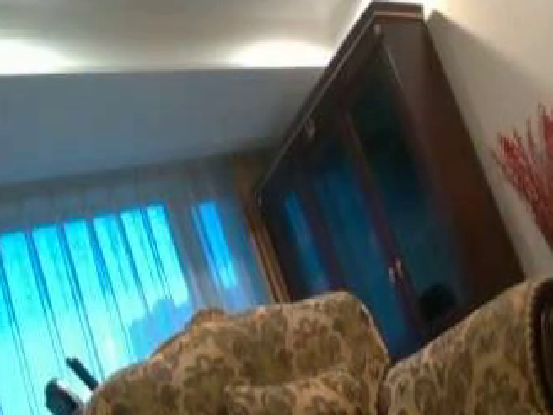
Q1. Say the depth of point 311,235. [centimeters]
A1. Approximately 365.9 cm.

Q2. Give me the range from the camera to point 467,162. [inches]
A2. Maybe 113.6 in.

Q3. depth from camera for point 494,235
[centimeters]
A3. Estimated at 278.3 cm.

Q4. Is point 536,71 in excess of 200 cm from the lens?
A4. Yep.

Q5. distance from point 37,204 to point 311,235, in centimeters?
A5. Close to 164.8 cm.

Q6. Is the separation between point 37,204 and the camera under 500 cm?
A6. Yep.

